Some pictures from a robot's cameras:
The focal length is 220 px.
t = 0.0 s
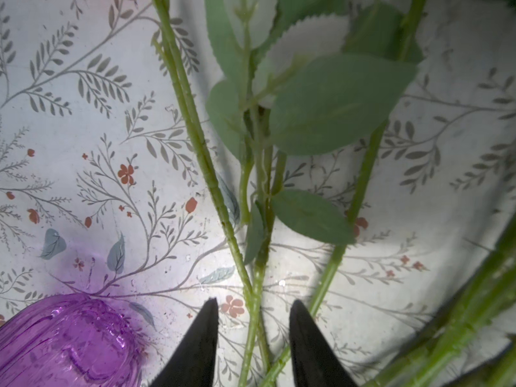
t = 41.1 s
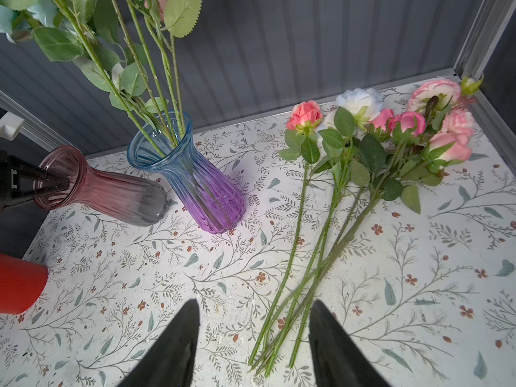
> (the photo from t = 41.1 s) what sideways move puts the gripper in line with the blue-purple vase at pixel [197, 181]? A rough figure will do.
8 centimeters to the left.
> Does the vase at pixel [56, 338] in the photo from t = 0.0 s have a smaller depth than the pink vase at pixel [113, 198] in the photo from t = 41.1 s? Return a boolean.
True
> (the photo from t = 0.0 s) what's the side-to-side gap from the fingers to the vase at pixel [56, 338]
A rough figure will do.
14 centimeters to the left.
